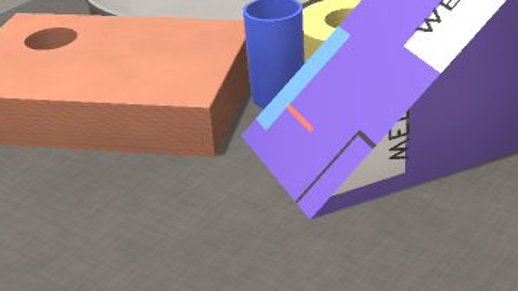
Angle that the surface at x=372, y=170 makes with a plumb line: 0°
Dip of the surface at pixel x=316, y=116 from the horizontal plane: 40°
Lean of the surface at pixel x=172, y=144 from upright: 0°
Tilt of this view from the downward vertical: 58°
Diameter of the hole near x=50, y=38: 1.2 inches
